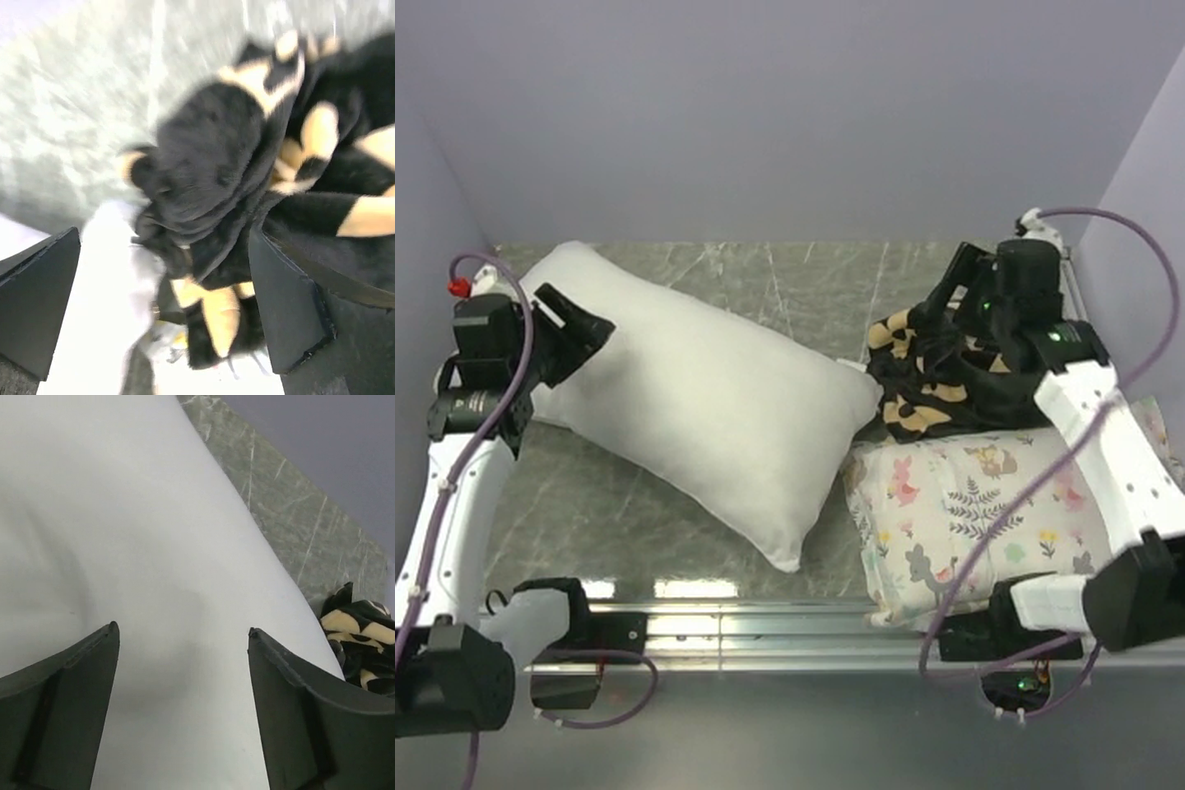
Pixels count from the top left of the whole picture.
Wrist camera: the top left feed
In camera coordinates, the plush pillowcase at (233,173) has a depth of 0.211 m.
With the gripper as reference, the plush pillowcase at (233,173) sits to the right.
